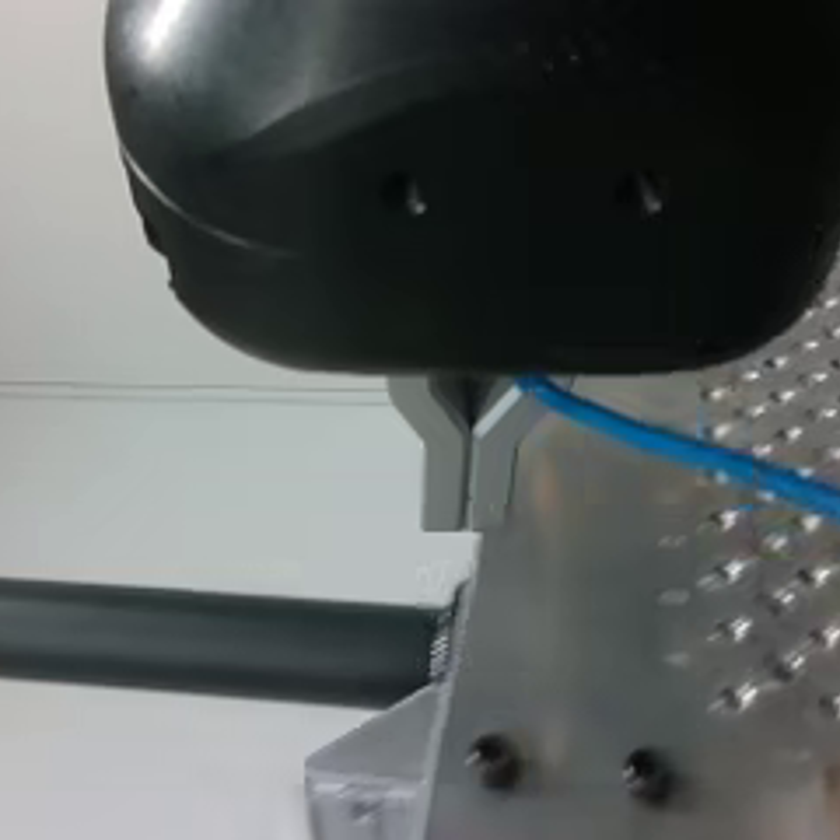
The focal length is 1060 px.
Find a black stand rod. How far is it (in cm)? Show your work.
Position in the image: (306, 652)
Edges: (29, 675), (35, 581)
Span in pixels = √((35 - 29)² + (675 - 581)²) = 94 px
Real span ≈ 2.8 cm
Depth = focal length · real span / span in pixels = 1060 · 2.8 / 94 = 31.6 cm
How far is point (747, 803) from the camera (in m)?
0.208
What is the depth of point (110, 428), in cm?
156.1
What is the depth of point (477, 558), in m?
0.275
